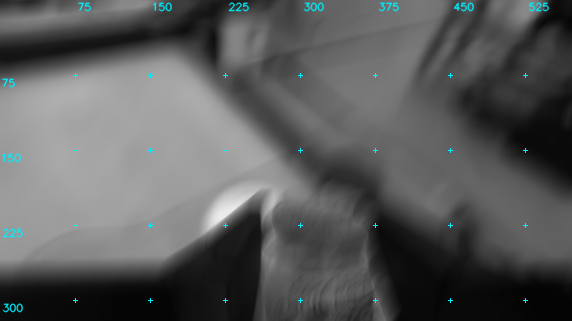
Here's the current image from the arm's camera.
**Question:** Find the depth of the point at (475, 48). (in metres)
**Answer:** 2.32

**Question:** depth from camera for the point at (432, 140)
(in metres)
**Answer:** 1.87

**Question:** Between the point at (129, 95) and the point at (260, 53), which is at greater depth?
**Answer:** point at (260, 53)

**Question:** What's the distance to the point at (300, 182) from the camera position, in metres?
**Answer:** 0.33

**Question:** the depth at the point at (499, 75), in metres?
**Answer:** 2.28

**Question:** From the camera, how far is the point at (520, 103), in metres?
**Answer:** 2.14

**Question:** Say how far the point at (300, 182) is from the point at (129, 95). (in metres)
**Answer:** 0.26

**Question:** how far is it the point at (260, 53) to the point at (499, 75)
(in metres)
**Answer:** 1.90

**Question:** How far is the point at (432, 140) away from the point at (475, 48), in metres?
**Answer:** 1.07

